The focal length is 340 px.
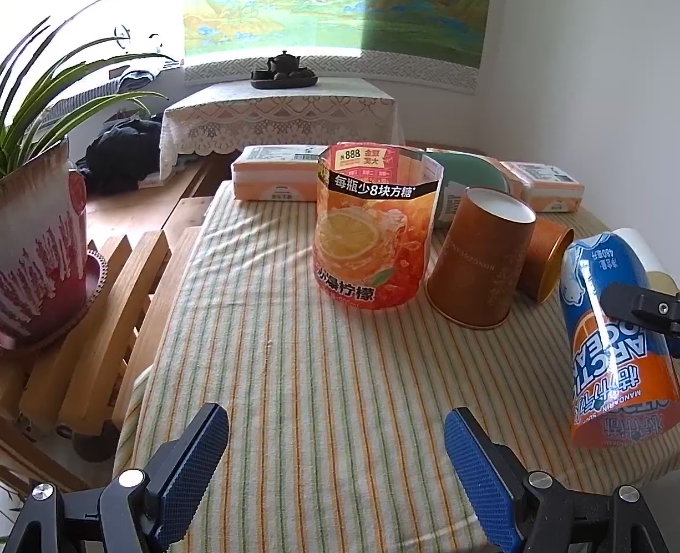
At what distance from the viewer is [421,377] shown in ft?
0.643

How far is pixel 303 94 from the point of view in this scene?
3.041 feet

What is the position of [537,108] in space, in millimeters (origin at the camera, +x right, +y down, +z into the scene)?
(868, -771, 1200)

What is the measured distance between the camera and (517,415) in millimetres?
175

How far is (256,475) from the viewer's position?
14.2 centimetres

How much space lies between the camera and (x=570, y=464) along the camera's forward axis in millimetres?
146

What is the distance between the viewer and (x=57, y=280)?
0.654ft

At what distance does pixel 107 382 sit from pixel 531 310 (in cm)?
34.6

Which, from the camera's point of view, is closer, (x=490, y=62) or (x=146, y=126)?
(x=146, y=126)

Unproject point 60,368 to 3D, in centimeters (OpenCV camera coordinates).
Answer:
(-22.7, 6.7, 19.9)

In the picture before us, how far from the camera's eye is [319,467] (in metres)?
0.149

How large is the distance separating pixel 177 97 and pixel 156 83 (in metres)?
0.147

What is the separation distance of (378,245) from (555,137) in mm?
1385

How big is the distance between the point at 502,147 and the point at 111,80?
6.725 ft

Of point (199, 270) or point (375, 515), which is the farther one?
point (199, 270)

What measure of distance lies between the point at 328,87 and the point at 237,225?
976 millimetres

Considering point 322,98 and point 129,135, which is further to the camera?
point 129,135

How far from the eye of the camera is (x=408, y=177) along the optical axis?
24.3 centimetres

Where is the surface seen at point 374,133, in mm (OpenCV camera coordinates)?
(106, -446, 993)

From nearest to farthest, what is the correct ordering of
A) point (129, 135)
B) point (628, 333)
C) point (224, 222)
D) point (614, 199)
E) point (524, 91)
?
point (628, 333), point (224, 222), point (614, 199), point (129, 135), point (524, 91)

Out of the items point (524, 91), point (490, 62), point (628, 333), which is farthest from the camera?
point (490, 62)

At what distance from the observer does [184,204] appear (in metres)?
1.015

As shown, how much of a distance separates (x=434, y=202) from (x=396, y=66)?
1.629m
